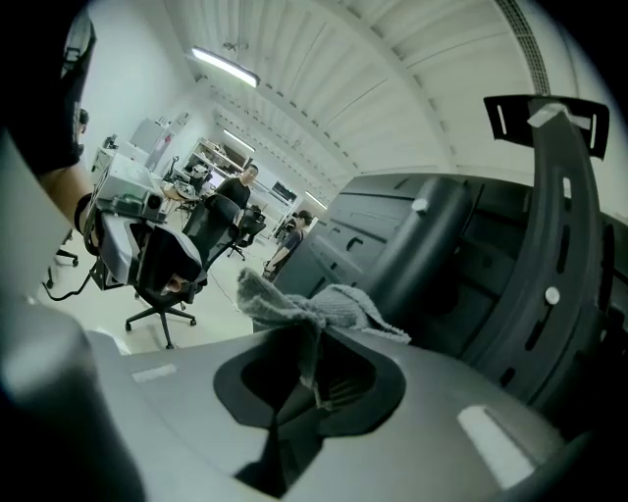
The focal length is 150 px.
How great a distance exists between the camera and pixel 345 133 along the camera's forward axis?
6.055ft

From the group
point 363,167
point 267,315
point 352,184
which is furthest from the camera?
point 363,167

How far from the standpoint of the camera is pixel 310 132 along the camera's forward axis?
6.796ft

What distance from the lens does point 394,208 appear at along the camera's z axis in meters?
0.308

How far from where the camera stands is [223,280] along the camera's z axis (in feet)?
7.012

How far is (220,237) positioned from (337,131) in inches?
87.51

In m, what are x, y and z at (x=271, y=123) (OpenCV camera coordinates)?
(-0.969, -2.844, 2.618)

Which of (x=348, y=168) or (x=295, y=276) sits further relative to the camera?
(x=348, y=168)

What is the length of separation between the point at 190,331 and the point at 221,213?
3.774 feet

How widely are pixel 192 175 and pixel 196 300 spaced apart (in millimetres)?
2803

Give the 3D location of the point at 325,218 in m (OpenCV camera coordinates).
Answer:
(0.038, -0.121, 0.537)

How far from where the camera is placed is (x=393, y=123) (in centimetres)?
119.2

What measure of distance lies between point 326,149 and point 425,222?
278.4 cm

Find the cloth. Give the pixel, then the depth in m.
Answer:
(315, 306), 0.098 m

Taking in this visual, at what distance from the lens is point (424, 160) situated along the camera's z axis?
1.350 metres

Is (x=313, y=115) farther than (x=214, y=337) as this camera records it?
Yes

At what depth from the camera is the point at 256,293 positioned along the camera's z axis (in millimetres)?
84

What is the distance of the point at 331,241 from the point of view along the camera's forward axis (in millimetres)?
272
